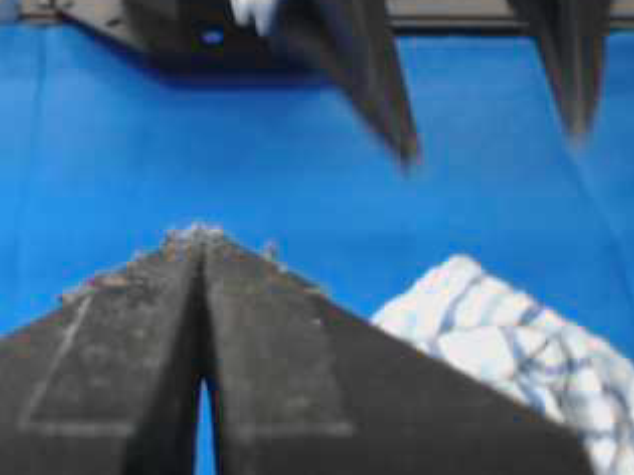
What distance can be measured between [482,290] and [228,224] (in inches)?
5.86

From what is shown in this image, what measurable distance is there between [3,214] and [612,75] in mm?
358

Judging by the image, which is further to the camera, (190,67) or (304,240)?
(190,67)

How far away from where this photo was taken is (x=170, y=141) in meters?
0.685

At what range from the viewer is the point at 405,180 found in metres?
0.666

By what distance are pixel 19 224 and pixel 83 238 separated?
1.33 inches

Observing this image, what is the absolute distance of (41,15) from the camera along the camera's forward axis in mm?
780

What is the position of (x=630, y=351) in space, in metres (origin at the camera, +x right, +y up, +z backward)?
(0.133, -0.048, -0.569)

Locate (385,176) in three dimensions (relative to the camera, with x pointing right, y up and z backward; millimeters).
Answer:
(35, 31, -669)

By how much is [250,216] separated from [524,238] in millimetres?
131

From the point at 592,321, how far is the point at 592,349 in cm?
7.9

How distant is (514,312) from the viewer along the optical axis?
518mm

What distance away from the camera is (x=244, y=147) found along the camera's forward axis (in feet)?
2.242

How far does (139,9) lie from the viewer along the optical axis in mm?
762

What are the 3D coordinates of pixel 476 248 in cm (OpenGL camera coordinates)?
(7.4, -0.5, -62.3)

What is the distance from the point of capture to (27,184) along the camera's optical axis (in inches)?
25.51

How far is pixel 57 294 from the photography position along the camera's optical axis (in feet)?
1.898

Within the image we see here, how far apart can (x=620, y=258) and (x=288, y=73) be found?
224 mm

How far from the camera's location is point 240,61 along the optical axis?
0.734m
